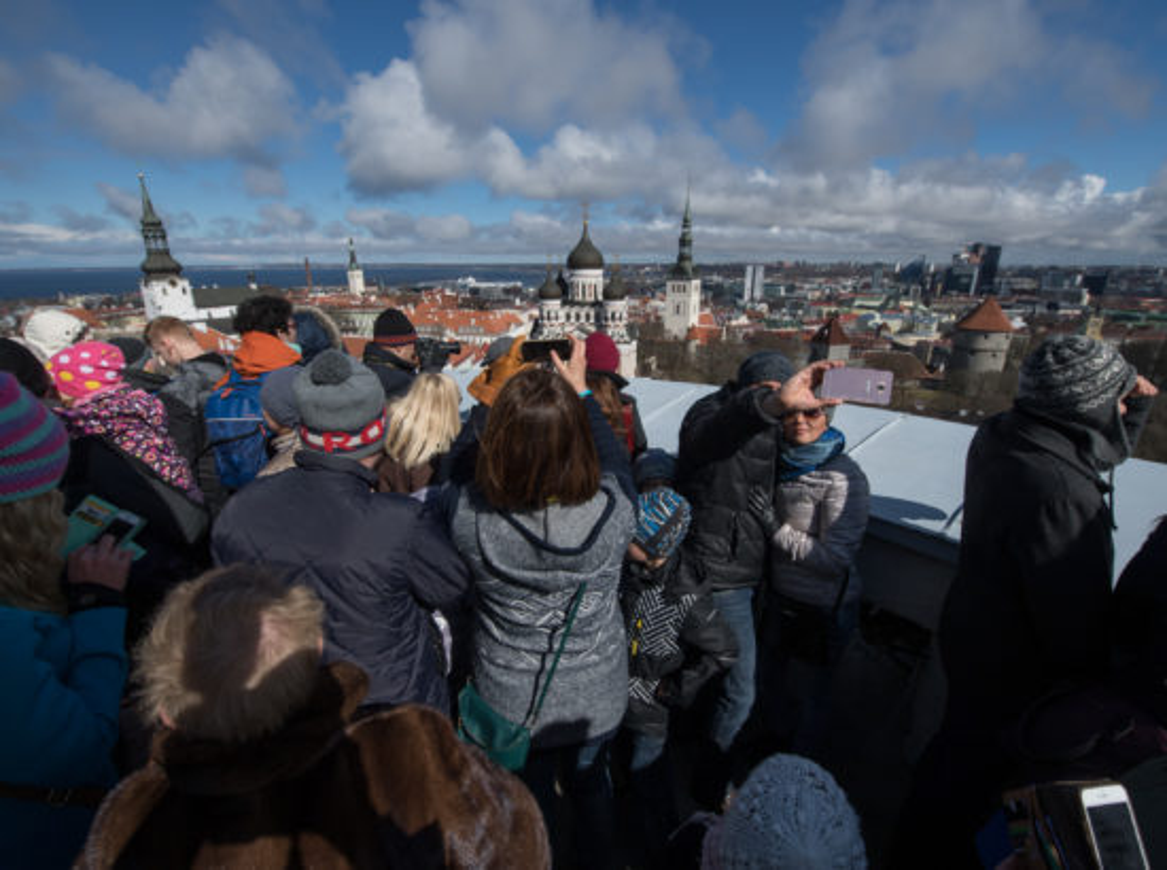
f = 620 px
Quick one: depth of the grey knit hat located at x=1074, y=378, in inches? The grey knit hat located at x=1074, y=378 is at a depth of 52.4 inches.
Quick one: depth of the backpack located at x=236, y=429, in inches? The backpack located at x=236, y=429 is at a depth of 88.3 inches.
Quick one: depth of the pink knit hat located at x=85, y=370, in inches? The pink knit hat located at x=85, y=370 is at a depth of 84.4 inches.
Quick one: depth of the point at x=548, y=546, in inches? The point at x=548, y=546 is at a depth of 53.5 inches.
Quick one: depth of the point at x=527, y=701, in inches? The point at x=527, y=701 is at a depth of 59.6 inches.
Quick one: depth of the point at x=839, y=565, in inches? The point at x=839, y=565 is at a depth of 72.9 inches.
